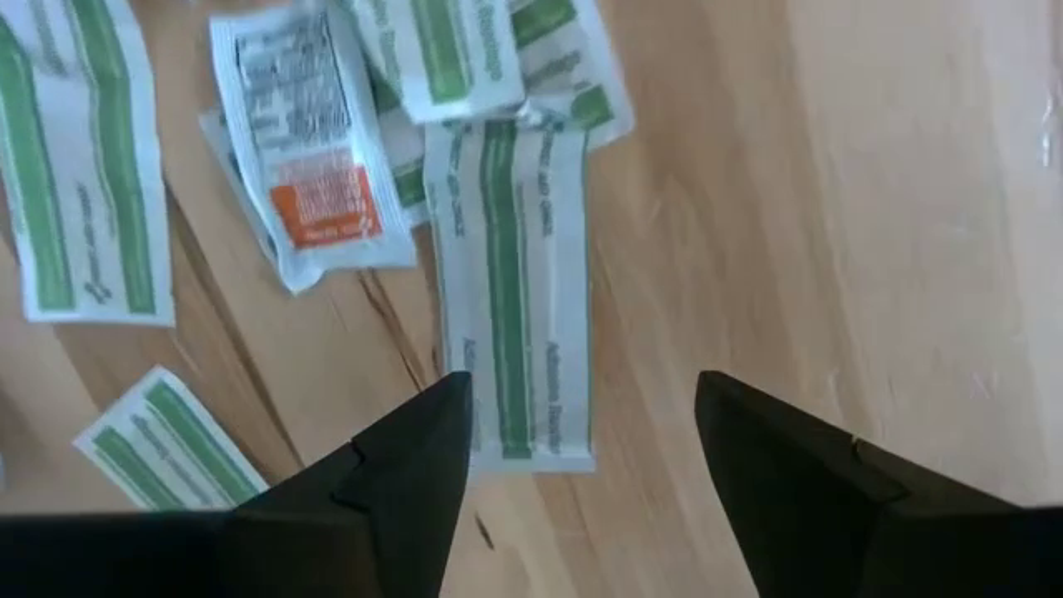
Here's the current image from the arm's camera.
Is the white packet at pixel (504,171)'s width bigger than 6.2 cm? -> No
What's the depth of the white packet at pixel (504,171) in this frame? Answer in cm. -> Looks like 11.7 cm.
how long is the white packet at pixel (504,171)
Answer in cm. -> Roughly 8.0 cm at its longest.
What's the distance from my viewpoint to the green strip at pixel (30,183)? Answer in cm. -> The camera is 12.0 cm from the green strip at pixel (30,183).
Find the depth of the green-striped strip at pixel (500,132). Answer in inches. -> That's 4.5 in.
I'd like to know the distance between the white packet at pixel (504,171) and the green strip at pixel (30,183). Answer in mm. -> Close to 107 mm.
